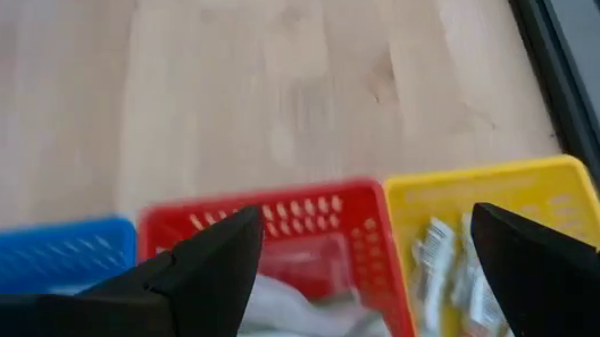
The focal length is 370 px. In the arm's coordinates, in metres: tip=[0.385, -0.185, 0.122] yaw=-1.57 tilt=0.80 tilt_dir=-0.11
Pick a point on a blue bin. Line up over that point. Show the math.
Blue bin: pixel (53, 259)
Spot straight below the gripper: (323, 271)
Error right in the image ≈ -0.136 m
Error up in the image ≈ 0.000 m
Image right, in the arm's axes = (cos(yaw), sin(yaw)) = (cos(-1.57), sin(-1.57)) = (0.001, -1.000)
Image up, in the arm's axes = (-sin(yaw), cos(yaw)) = (1.000, 0.001)
Move = error right × image right + error up × image up = -0.136 × (0.001, -1.000) + 0.000 × (1.000, 0.001) = (0.000, 0.136) m
Goal = tip + move = (0.385, -0.185) + (0.000, 0.136) = (0.385, -0.049) m
Distance to move = √(0.000² + 0.136²) = 0.136 m
Lined up before the move (within 0.02 m)? 0.136 ≥ 0.02, so no
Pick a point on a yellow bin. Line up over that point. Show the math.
Yellow bin: pixel (541, 187)
Spot straight below the gripper: (323, 271)
Error right in the image ≈ 0.119 m
Error up in the image ≈ 0.042 m
Image right, in the arm's axes = (cos(yaw), sin(yaw)) = (cos(-1.57), sin(-1.57)) = (0.001, -1.000)
Image up, in the arm's axes = (-sin(yaw), cos(yaw)) = (1.000, 0.001)
Move = error right × image right + error up × image up = 0.119 × (0.001, -1.000) + 0.042 × (1.000, 0.001) = (0.042, -0.119) m
Goal = tip + move = (0.385, -0.185) + (0.042, -0.119) = (0.427, -0.304) m
Distance to move = √(0.042² + (-0.119)²) = 0.126 m
Lined up before the move (within 0.02 m)? 0.126 ≥ 0.02, so no
